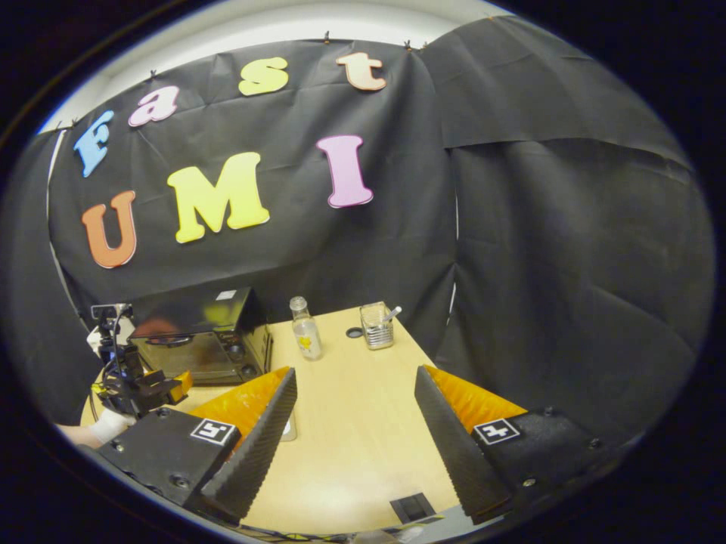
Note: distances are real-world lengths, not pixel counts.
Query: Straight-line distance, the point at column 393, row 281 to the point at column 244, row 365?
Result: 25.6 inches
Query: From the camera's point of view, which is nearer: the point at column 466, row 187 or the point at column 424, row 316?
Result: The point at column 466, row 187
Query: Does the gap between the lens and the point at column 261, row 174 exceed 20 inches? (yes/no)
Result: Yes
